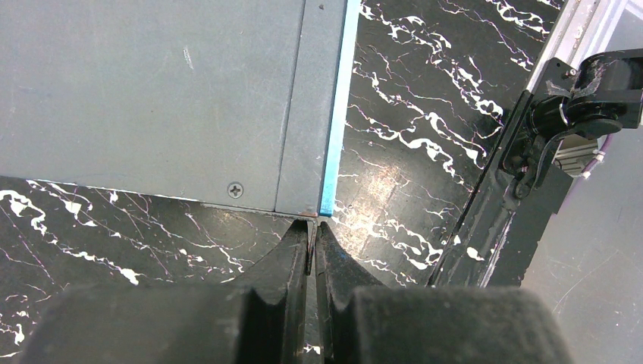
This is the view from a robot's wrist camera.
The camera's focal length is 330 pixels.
which farther the point at <524, 111> vs the point at <243, 24>: the point at <524, 111>
the point at <551, 342> camera distance: 0.030m
the point at <46, 298>/the point at <153, 158> farther from lens: the point at <46, 298>
viewer distance to the point at <123, 177>: 0.114m
camera range to the point at <58, 255>: 0.391m
Distance (the point at <551, 342>, the point at <123, 177>): 0.123m
